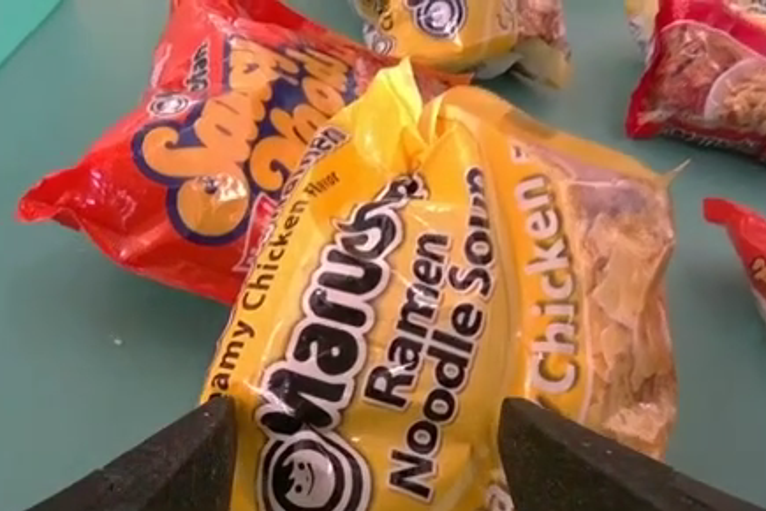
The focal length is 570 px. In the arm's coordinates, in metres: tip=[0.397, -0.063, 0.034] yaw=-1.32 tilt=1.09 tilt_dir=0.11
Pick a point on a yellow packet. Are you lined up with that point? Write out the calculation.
Yellow packet: at (456, 353)
Where the gripper would land if it went straight down: (371, 422)
Offset right in the picture: about 0.012 m
Offset up in the picture: about 0.007 m
Picture right, in the arm's axes = (cos(yaw), sin(yaw)) = (cos(-1.32), sin(-1.32)) = (0.248, -0.969)
Picture up, in the arm's axes = (-sin(yaw), cos(yaw)) = (0.969, 0.248)
Move = offset right * picture right + offset up * picture up = 0.012 * (0.248, -0.969) + 0.007 * (0.969, 0.248) = (0.010, -0.010) m
Target = tip + move = (0.397, -0.063) + (0.010, -0.010) = (0.407, -0.073) m
Length of the move = sqrt(0.010^2 + (-0.010)^2) = 0.014 m
Lined up (within 0.02 m)? 0.014 < 0.02, so yes
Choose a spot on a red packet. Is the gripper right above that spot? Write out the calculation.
Red packet: at (226, 150)
Where the gripper would land if it went straight down: (371, 422)
Offset right in the picture: about -0.036 m
Offset up in the picture: about 0.071 m
Picture right, in the arm's axes = (cos(yaw), sin(yaw)) = (cos(-1.32), sin(-1.32)) = (0.248, -0.969)
Picture up, in the arm's axes = (-sin(yaw), cos(yaw)) = (0.969, 0.248)
Move = offset right * picture right + offset up * picture up = -0.036 * (0.248, -0.969) + 0.071 * (0.969, 0.248) = (0.060, 0.052) m
Target = tip + move = (0.397, -0.063) + (0.060, 0.052) = (0.457, -0.011) m
Length of the move = sqrt(0.060^2 + 0.052^2) = 0.079 m
Lined up (within 0.02 m)? 0.079 >= 0.02, so no
